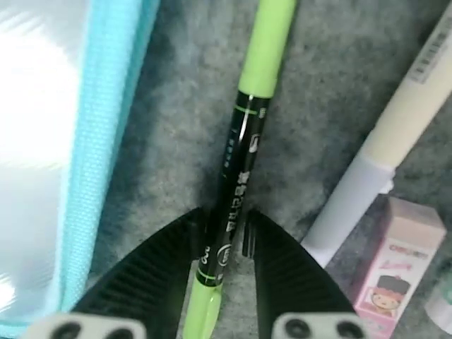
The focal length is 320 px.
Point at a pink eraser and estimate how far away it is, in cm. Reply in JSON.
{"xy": [391, 271], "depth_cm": 10.6}
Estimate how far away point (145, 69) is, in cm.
9.2
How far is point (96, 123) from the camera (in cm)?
7.9
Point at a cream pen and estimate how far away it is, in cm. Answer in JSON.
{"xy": [396, 133], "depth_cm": 8.8}
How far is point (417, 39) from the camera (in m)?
0.088
